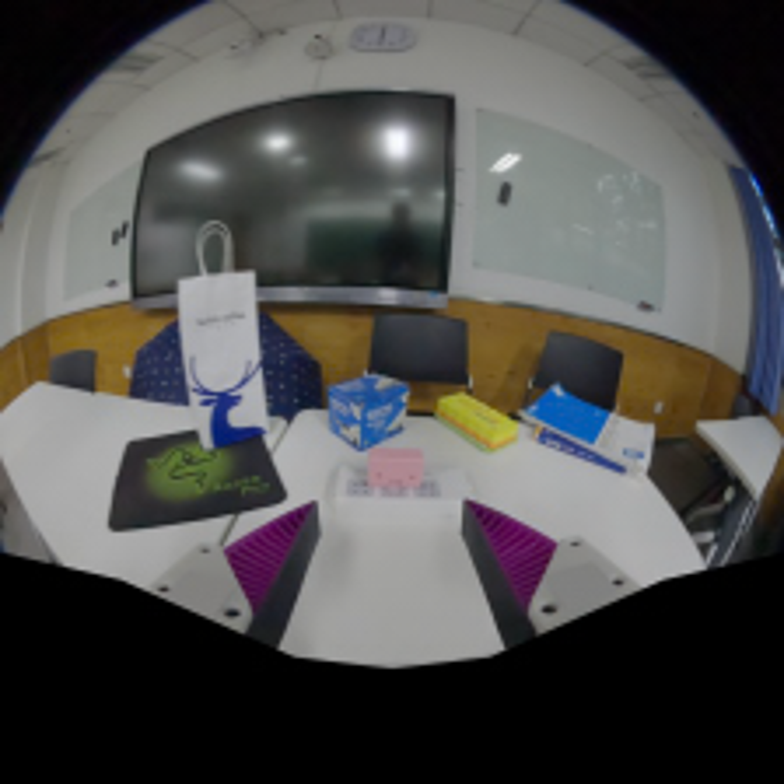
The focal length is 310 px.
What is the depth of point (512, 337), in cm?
156.1
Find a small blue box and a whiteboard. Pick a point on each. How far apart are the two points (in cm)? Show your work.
Small blue box: pixel (365, 411), depth ≈ 47.9 cm
Whiteboard: pixel (575, 215), depth ≈ 125.6 cm
Gap across the image ≈ 146.5 cm
Depth gap = 125.6 - 47.9 = 77.7 cm
Distance = √(gap across the image² + depth gap²) = √(146.5² + 77.7²) = 165.8 cm
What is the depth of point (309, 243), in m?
1.276
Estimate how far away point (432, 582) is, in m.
0.277
